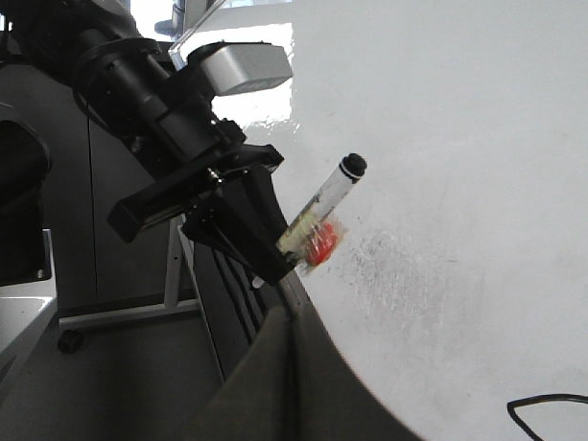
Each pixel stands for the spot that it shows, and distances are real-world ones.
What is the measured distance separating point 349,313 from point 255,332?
277 mm

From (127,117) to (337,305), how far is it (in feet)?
0.759

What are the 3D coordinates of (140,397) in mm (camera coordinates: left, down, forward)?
(395, 455, 1225)

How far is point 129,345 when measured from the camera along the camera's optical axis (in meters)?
1.321

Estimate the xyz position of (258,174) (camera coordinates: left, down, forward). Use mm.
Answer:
(25, -31, 323)

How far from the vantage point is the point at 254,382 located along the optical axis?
0.274 ft

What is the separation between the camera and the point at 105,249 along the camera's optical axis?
119.0 cm

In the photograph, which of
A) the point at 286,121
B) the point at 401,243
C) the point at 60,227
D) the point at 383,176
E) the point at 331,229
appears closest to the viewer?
the point at 331,229

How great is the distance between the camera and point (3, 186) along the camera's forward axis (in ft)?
1.433

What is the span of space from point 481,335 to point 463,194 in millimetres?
117

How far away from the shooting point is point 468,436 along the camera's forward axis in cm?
31.0

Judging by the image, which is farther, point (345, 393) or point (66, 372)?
point (66, 372)

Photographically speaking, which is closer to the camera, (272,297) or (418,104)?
(418,104)

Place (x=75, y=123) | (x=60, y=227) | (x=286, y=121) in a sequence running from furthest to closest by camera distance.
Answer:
(x=60, y=227)
(x=75, y=123)
(x=286, y=121)

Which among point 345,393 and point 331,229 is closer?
point 345,393

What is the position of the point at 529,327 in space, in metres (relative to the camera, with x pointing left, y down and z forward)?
(-0.157, 0.071, 0.316)

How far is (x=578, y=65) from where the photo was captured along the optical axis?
14.68 inches

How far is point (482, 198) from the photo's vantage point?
1.235 feet

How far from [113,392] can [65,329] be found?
0.227m

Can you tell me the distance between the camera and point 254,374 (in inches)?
3.39

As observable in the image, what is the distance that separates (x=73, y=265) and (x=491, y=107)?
1.087 metres

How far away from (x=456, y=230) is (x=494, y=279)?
0.169 ft

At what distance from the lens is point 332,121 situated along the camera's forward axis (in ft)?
1.733
